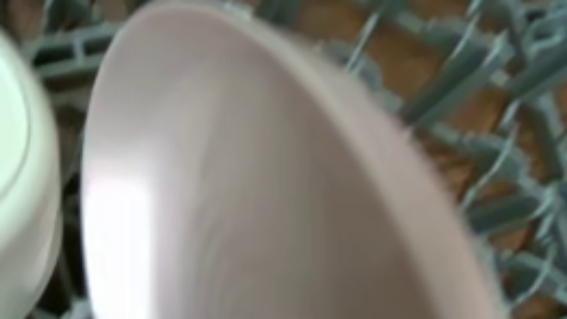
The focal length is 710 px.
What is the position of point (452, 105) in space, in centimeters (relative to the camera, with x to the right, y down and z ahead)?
(6.5, -2.0, 27.1)

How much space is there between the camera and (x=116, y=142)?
0.202 metres

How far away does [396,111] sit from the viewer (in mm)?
307

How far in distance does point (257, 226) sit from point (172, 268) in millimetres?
45

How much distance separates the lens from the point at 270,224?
17.2cm

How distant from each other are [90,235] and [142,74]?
0.066 meters

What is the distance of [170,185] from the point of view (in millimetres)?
199

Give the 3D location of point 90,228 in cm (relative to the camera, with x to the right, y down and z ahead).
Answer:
(-5.9, 2.2, 21.8)

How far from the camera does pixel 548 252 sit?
0.289 m

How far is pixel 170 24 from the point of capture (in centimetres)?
15.4

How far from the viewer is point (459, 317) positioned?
97mm

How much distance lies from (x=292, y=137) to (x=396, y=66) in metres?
0.182

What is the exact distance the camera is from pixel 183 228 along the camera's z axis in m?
0.201

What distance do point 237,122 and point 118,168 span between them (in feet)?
0.189

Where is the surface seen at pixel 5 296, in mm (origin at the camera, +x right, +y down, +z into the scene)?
(-74, 36, 186)

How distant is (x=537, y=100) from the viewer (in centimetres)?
31.5

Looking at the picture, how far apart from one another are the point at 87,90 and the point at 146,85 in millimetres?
120
